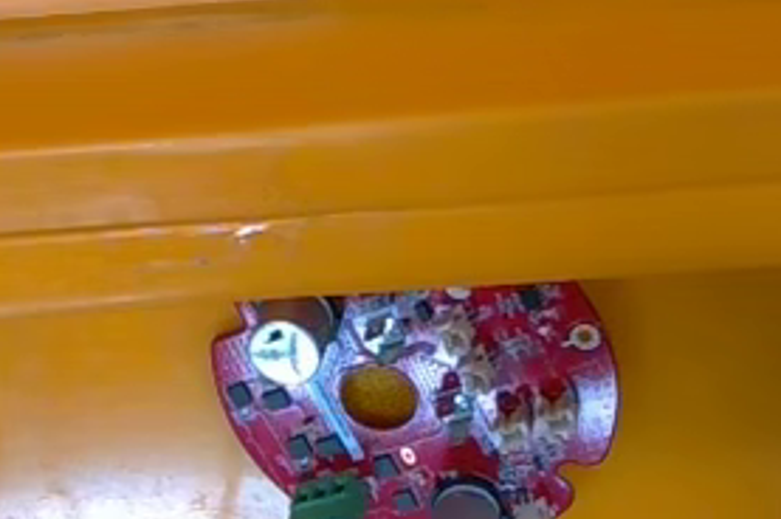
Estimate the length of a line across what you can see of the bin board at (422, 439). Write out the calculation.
Actual span ≈ 8.7 cm
Edge pixels: (246, 450), (617, 427)
Span in the image = √((617 - 246)² + (450 - 427)²) = 372 px
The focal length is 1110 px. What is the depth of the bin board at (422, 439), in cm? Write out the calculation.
Depth = focal length × actual span / span in the image = 1110 × 8.7 / 372 = 26.0 cm
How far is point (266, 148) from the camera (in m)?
0.17
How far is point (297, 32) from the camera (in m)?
0.22
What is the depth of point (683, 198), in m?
0.17
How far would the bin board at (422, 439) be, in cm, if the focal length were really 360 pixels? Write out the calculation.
Depth = focal length × actual span / span in the image = 360 × 8.7 / 372 = 8.4 cm
